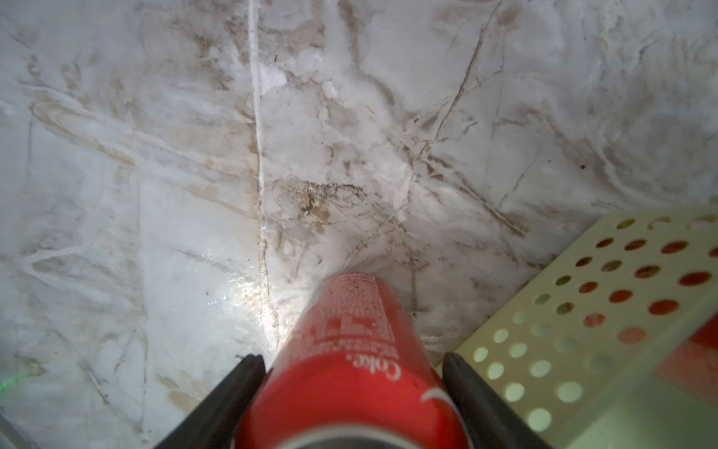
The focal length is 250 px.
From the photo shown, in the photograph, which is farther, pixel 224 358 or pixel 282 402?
pixel 224 358

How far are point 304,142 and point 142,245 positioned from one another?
125mm

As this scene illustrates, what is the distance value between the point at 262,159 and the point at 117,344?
0.494 feet

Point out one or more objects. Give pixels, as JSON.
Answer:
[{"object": "red can", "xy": [355, 311]}]

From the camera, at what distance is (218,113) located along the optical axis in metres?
0.163

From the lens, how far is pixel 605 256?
0.133m

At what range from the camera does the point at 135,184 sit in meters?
0.165

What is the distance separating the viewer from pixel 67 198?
166mm

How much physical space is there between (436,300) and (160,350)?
185 millimetres

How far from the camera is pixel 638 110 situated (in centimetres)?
15.9

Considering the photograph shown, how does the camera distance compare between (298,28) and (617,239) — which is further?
(298,28)

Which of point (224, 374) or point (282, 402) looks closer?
point (282, 402)

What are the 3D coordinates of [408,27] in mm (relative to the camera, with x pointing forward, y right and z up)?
(160, 35, 116)

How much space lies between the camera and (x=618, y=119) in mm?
159

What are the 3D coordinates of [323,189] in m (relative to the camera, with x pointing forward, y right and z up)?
(0.164, -0.020, 0.021)

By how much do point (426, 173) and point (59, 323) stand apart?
0.855ft

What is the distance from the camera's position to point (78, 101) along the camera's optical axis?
0.539 ft

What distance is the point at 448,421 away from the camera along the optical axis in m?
0.063
